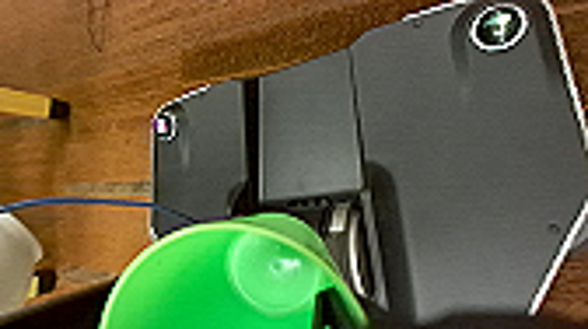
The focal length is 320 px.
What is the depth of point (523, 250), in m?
0.336
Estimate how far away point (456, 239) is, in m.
0.363
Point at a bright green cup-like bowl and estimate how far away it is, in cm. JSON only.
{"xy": [236, 274], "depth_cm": 17.0}
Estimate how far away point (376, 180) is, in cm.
40.5
